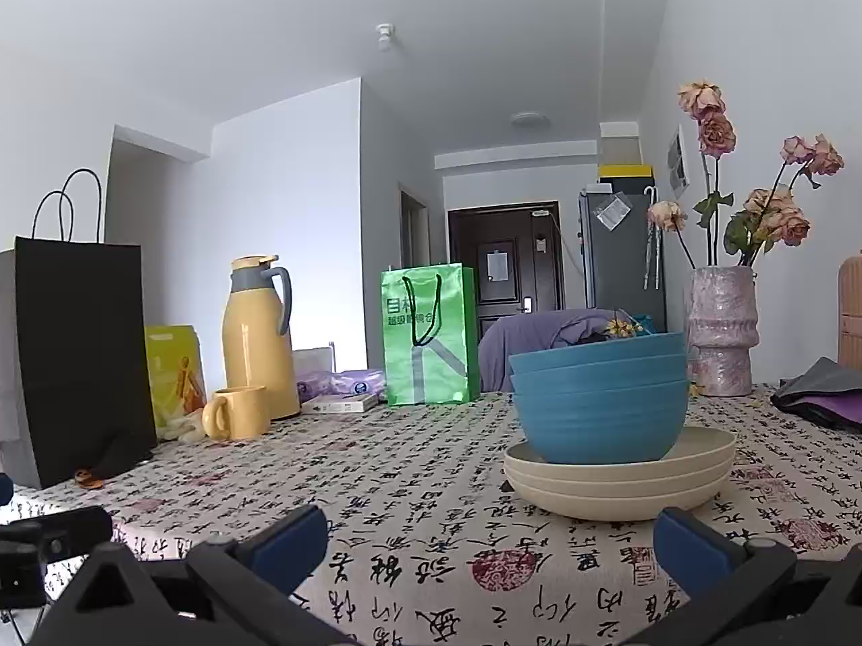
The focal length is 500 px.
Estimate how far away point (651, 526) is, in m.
0.336
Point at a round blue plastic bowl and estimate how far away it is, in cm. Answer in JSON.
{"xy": [650, 345], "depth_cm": 34.0}
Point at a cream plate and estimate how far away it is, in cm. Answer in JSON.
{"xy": [571, 506], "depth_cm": 34.2}
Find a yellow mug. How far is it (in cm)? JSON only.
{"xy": [237, 412], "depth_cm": 71.0}
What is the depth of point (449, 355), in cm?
95.4
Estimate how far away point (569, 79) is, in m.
3.101
